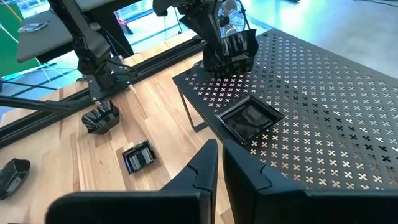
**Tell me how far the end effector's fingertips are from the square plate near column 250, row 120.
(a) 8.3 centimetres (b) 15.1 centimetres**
b

